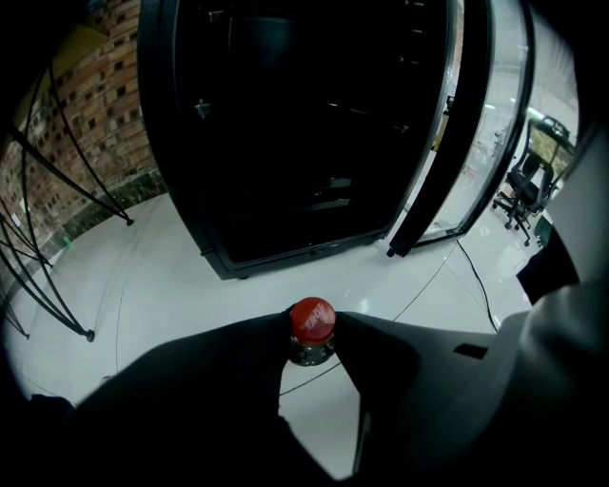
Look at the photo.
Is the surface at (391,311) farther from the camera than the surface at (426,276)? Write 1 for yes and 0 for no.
0
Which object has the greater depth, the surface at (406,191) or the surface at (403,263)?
The surface at (403,263)
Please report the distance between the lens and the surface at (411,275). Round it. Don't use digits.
Ten inches
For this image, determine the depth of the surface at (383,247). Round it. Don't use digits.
Eleven inches
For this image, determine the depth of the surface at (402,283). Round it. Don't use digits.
Nine inches
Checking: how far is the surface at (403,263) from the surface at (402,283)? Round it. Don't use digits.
Two inches
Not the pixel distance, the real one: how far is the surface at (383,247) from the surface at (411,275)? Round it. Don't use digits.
Three inches
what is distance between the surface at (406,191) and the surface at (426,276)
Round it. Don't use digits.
Seven inches
